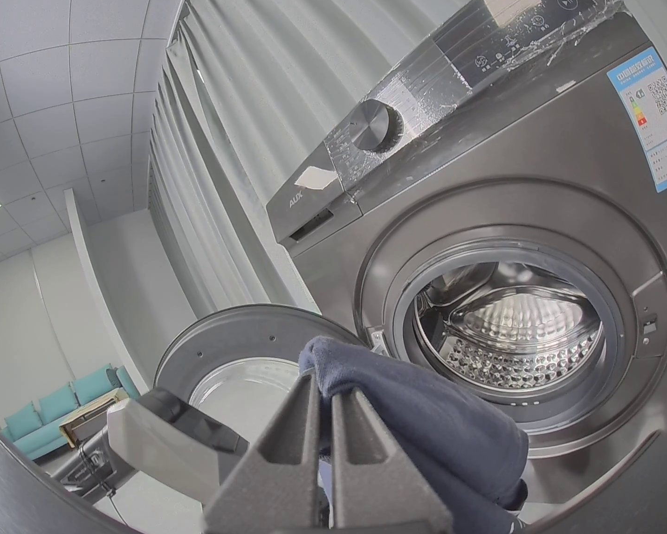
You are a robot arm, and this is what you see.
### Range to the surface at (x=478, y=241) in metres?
0.246 m

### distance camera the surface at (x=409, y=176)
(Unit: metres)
0.255 m

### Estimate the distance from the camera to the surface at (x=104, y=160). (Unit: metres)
1.995 m

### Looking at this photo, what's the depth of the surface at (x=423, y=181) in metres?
0.248 m

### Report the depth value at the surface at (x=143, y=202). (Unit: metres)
3.270 m

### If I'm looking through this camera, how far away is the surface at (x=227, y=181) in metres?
1.366 m

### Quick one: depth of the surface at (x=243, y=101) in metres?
1.092 m

